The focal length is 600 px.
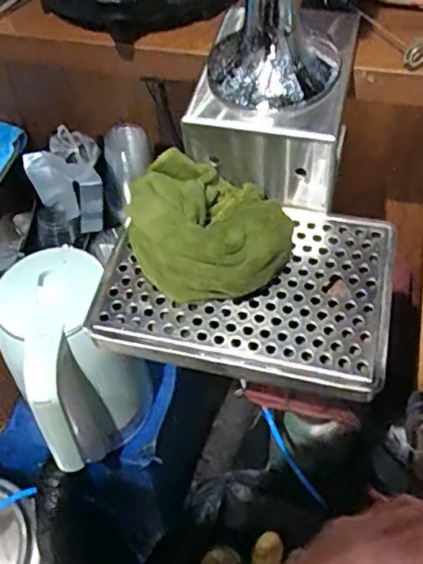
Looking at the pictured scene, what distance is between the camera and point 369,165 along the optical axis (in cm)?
82.8

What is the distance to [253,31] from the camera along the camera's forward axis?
468mm

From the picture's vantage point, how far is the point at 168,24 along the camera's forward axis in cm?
58.4

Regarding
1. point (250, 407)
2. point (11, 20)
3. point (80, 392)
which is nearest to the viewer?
point (11, 20)

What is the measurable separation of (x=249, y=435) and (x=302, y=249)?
0.618 meters

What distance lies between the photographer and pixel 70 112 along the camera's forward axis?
946mm

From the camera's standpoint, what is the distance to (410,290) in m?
0.942

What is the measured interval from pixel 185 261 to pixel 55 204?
479 millimetres

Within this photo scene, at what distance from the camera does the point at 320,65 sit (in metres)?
0.478

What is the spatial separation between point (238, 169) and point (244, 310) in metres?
0.126

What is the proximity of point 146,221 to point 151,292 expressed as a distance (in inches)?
2.44

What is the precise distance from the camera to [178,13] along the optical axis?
57.8cm

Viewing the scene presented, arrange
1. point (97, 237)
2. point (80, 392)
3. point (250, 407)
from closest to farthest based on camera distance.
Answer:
point (80, 392), point (97, 237), point (250, 407)

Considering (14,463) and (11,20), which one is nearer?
(11,20)

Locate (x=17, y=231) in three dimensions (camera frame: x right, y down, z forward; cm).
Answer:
(-31.7, -8.3, 98.5)

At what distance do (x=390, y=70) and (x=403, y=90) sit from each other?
0.023 metres

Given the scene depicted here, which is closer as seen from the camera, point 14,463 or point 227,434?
point 14,463

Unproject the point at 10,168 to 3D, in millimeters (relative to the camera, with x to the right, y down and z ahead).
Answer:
(-315, -178, 934)

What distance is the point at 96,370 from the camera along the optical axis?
28.08 inches

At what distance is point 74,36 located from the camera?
0.587 m

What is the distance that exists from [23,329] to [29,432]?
0.299m

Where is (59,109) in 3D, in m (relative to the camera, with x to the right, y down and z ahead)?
(-0.239, -0.271, 0.933)

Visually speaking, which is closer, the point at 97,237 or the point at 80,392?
the point at 80,392
